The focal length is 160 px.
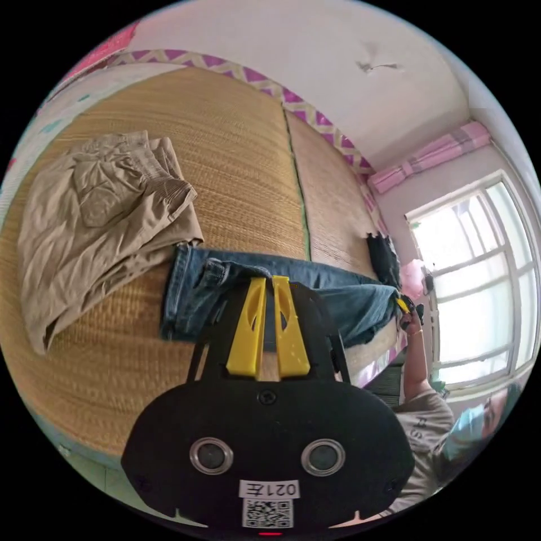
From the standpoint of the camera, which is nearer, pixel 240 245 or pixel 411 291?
pixel 240 245

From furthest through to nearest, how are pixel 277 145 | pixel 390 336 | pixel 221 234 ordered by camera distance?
pixel 390 336
pixel 277 145
pixel 221 234

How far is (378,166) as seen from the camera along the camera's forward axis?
2.019 metres

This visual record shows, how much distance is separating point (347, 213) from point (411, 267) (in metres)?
1.081

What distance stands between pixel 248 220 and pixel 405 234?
2537 millimetres

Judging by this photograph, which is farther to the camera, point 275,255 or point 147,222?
point 275,255

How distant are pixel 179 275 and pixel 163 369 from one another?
0.211 meters

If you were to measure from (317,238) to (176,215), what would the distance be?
1.942 feet

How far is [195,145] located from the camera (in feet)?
1.422

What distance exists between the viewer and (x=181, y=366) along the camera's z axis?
0.287 metres

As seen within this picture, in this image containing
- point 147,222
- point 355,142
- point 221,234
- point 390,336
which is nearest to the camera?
point 147,222

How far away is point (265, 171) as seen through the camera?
617 mm

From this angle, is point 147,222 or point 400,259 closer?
point 147,222

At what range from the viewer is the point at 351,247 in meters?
0.940

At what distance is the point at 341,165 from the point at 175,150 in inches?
75.96

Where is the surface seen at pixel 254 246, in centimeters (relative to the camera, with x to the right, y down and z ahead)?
(-5.2, -9.0, 47.9)

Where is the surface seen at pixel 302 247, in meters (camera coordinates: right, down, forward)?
(0.123, -0.113, 0.620)

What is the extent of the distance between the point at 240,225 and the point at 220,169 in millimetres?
238

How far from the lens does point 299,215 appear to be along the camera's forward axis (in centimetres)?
67.1

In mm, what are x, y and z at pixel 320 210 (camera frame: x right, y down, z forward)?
(273, -365, 820)

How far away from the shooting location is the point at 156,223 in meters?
0.276

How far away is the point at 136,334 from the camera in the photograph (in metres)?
0.250

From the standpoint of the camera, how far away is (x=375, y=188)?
85.72 inches
